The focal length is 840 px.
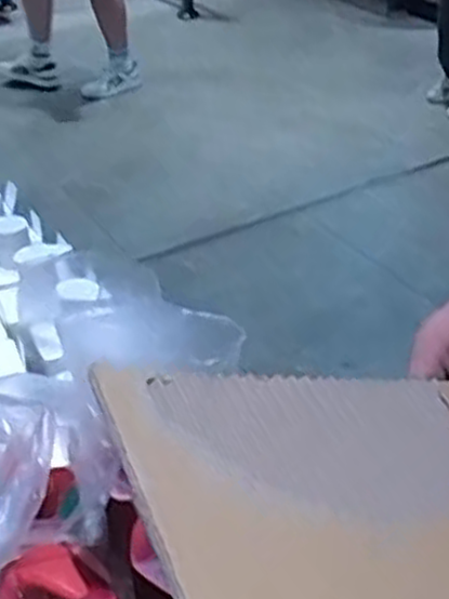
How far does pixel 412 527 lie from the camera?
33.3cm

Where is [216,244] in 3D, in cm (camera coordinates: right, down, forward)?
(-2.3, -17.0, 263.8)

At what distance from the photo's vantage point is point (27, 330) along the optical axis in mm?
734

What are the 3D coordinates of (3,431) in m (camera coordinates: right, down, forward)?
(-0.098, 0.059, 0.372)

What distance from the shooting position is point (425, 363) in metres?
0.441

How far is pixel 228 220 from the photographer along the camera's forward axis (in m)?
2.791

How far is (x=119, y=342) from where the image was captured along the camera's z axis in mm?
598

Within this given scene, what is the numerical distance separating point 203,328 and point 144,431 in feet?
0.887

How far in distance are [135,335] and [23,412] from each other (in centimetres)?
22.3

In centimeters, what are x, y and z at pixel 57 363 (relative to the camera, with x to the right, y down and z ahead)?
(-13.7, 5.3, 69.3)

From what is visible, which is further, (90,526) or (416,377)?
(90,526)

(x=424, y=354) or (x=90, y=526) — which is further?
(x=90, y=526)

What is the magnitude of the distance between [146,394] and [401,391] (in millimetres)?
145

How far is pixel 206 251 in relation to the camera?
2600 millimetres

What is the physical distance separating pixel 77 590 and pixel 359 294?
2.019m

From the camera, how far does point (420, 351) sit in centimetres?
44.3

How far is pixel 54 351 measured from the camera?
699 millimetres

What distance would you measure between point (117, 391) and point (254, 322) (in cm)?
194.7

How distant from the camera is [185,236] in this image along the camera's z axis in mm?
2661

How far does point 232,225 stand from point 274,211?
7.19 inches
